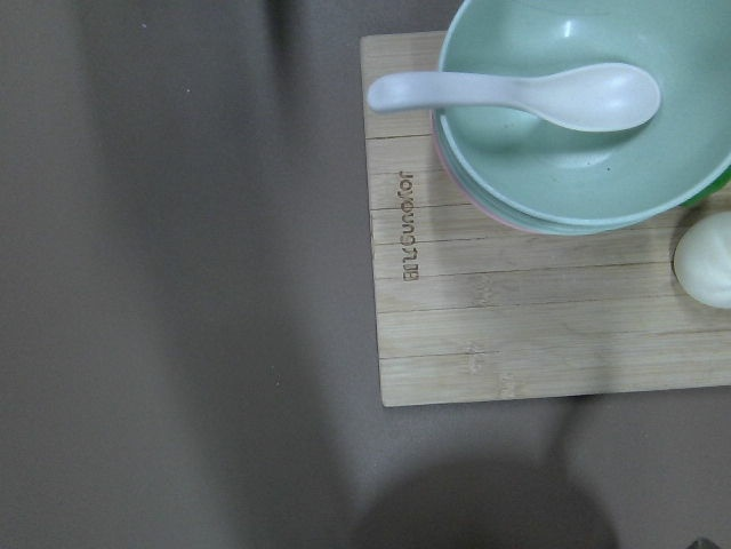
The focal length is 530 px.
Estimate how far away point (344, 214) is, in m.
0.355
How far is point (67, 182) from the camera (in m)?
0.355
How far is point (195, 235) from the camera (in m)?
0.357
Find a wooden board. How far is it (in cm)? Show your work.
Location: (508, 313)
Endpoints: (373, 257), (678, 239)
Span in pixels = √((678 - 373)² + (257 - 239)²) = 306 px
Actual span ≈ 19.8 cm
Distance from the camera = focal length · actual span / span in pixels = 530 · 19.8 / 306 = 34.3 cm
